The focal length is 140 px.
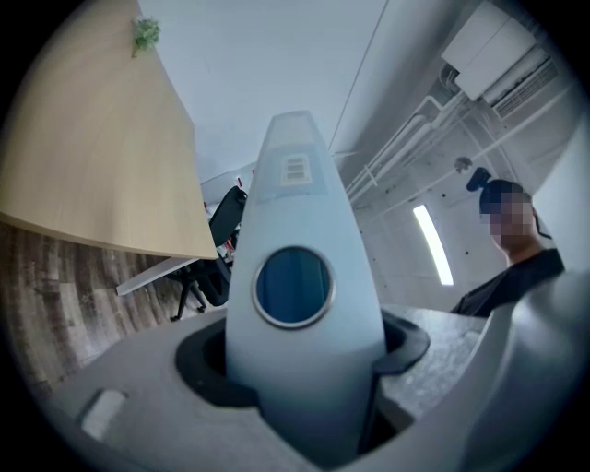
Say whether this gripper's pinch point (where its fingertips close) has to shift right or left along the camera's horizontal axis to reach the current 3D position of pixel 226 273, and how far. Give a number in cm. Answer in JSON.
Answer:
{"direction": "left", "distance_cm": 54.4}

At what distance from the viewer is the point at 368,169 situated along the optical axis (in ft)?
7.19

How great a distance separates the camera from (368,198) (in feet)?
12.88

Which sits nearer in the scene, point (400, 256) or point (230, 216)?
point (230, 216)

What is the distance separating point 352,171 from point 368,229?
241.8cm

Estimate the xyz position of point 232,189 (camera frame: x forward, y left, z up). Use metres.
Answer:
(1.059, 0.544, 0.379)

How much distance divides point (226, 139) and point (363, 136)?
7.137 feet

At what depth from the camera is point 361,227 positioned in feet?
16.66

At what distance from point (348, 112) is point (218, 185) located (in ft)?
6.09

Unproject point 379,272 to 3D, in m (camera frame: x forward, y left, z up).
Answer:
(4.764, -3.064, -1.420)

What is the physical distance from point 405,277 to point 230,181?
4905 mm

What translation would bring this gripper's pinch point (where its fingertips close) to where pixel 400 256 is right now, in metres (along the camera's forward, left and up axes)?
(3.456, -3.011, -0.590)

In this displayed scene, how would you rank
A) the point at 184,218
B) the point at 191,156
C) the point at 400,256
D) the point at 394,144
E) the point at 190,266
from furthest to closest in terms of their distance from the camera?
the point at 400,256 > the point at 394,144 > the point at 190,266 > the point at 191,156 > the point at 184,218

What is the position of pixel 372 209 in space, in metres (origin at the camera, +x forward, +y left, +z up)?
(4.152, -2.400, 0.821)

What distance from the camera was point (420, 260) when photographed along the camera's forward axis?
112.64 inches

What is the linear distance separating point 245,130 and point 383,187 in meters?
3.54

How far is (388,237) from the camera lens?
3.86 m

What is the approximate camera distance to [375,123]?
5.643ft

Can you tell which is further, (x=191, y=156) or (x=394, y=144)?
(x=394, y=144)

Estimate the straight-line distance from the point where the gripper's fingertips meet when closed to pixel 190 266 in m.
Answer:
1.20

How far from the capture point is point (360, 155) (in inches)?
99.47

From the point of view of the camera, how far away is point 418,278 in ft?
10.00

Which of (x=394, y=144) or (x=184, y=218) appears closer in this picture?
(x=184, y=218)

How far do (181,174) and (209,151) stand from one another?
85.9 centimetres

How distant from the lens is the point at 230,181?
1.51m

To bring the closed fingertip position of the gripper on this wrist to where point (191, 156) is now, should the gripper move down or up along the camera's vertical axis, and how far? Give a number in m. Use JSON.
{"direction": "up", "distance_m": 0.524}

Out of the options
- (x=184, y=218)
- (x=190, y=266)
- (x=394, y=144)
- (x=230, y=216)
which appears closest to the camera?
(x=184, y=218)
